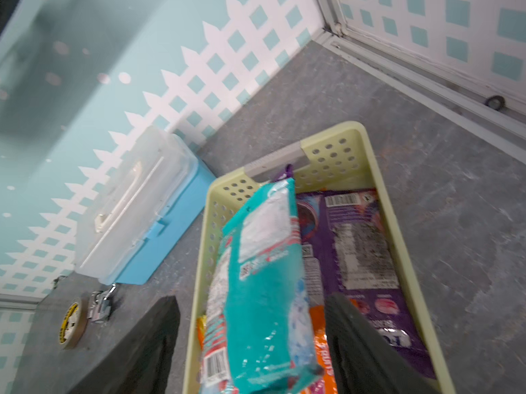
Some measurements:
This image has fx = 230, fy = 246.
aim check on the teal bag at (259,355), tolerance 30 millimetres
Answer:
No
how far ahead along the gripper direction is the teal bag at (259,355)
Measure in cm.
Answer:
Roughly 2.1 centimetres
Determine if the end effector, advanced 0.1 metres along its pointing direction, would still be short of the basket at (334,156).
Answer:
Yes
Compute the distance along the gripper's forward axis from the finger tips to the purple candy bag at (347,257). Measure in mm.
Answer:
Roughly 105 millimetres
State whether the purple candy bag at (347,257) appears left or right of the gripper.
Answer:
Right
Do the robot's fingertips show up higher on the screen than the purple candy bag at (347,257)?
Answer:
No
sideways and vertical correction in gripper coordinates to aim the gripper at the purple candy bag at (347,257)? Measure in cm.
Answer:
Right: 9.2 centimetres, down: 6.9 centimetres
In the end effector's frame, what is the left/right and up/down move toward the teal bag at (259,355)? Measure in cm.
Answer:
Right: 0.5 centimetres, down: 6.7 centimetres
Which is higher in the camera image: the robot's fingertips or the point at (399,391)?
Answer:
The robot's fingertips
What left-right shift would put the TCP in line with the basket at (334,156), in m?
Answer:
Right: 0.093 metres
